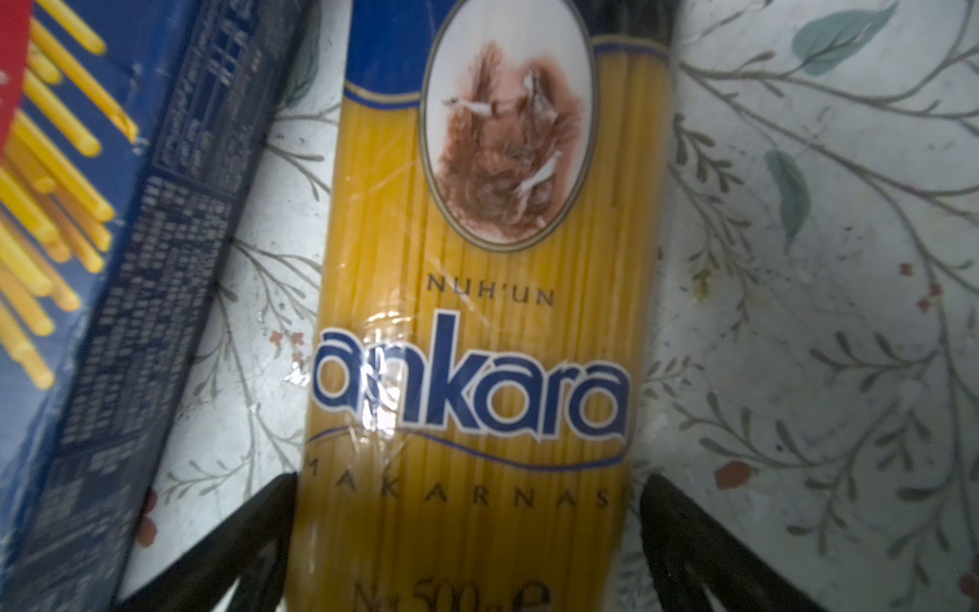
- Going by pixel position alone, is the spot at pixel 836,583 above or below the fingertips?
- below
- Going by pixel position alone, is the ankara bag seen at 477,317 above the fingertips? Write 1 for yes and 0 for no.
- 1
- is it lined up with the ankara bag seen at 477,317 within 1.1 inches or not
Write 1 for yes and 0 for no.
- 0
